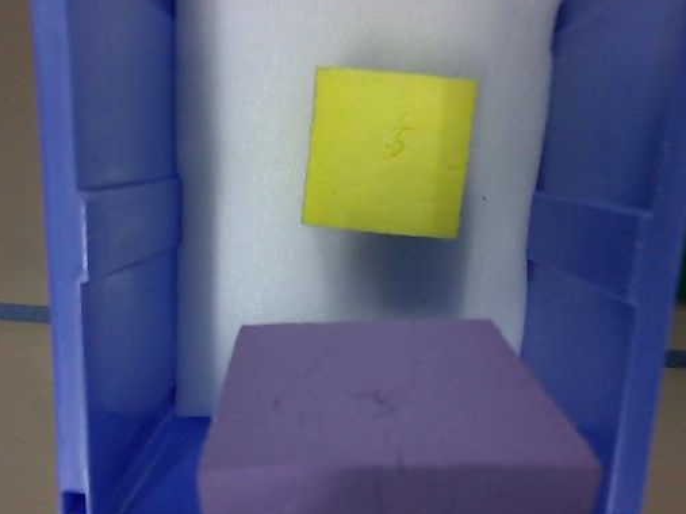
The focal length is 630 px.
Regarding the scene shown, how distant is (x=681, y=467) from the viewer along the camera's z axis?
1.162 ft

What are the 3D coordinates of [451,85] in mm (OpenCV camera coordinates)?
(39, -62, 230)

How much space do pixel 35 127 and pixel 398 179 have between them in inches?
8.05

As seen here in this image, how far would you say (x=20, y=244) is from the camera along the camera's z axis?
33.4cm

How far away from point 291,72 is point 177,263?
105 mm

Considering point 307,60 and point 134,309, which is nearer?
point 134,309

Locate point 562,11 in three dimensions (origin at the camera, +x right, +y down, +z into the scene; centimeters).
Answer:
(9.5, -10.7, 27.8)

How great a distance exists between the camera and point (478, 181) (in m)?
0.297

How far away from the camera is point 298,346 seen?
0.404 feet

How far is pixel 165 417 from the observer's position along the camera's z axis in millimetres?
299

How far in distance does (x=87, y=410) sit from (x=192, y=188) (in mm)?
122

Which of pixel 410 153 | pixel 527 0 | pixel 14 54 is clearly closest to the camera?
pixel 410 153

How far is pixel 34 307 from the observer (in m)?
0.341

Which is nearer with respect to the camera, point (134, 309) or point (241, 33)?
point (134, 309)

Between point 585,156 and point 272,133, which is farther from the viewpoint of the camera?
point 272,133

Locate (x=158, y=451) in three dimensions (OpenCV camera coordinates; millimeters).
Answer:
(-85, 89, 283)

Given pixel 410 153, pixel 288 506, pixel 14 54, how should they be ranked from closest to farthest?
pixel 288 506, pixel 410 153, pixel 14 54

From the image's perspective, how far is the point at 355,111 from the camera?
23.2 centimetres

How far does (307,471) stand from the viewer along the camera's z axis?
0.088 meters

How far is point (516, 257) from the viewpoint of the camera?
0.994ft

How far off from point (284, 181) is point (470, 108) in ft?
0.327

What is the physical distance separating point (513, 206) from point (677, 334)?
0.127 m

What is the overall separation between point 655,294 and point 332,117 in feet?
0.409
